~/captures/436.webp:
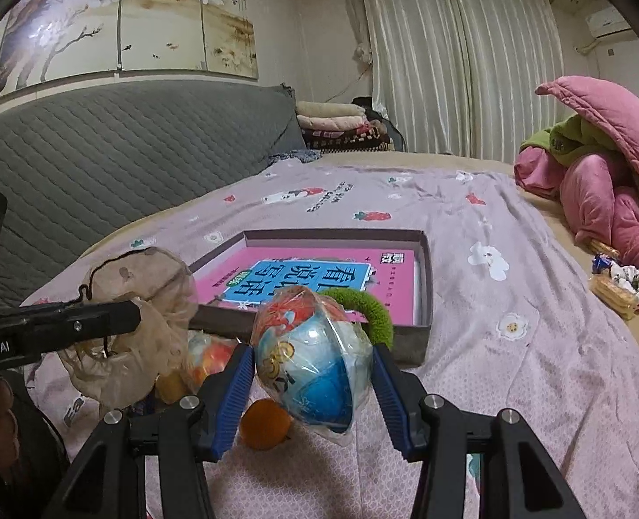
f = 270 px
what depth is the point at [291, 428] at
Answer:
Around 6.1 inches
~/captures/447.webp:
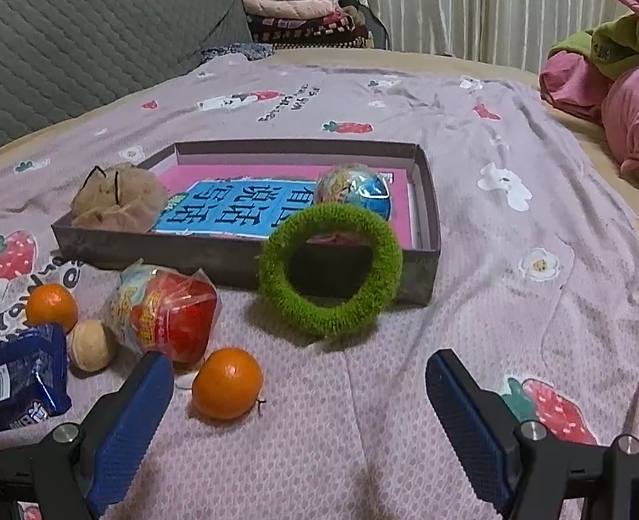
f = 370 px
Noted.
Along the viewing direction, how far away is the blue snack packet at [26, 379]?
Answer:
Around 5.6 inches
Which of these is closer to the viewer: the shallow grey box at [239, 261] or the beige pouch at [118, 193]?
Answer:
The shallow grey box
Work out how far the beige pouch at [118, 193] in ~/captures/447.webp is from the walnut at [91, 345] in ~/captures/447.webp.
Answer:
Around 5.8 inches
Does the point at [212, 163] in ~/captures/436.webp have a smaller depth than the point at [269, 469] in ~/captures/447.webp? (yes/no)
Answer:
No
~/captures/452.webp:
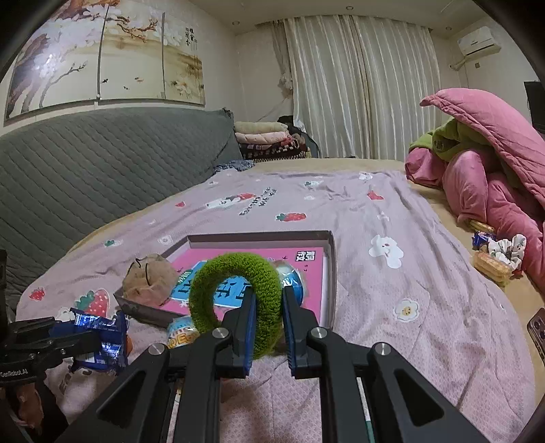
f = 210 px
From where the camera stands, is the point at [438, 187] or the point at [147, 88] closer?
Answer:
The point at [438, 187]
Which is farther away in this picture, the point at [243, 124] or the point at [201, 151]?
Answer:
The point at [243, 124]
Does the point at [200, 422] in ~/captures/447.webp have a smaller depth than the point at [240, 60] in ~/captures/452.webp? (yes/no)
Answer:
Yes
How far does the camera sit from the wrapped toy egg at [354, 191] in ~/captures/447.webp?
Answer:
Around 9.5 inches
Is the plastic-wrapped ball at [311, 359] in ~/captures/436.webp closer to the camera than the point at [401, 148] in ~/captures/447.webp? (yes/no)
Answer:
Yes
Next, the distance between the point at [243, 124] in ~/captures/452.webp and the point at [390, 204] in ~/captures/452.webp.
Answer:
Around 69.4 inches
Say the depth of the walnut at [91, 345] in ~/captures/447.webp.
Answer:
Around 7.0 inches
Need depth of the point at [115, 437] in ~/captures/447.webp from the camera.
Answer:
Around 2.7 inches
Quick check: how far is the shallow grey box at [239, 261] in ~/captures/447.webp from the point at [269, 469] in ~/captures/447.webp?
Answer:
Around 5.0 inches
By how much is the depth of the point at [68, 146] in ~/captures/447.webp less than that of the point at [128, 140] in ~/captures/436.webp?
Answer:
6.4 inches
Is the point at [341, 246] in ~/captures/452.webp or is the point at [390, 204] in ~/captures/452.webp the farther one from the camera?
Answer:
The point at [390, 204] in ~/captures/452.webp
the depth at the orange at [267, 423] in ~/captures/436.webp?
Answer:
Around 5.5 inches
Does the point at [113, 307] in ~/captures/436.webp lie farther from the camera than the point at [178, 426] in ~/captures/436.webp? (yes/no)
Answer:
Yes
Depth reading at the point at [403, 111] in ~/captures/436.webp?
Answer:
Around 91.2 inches
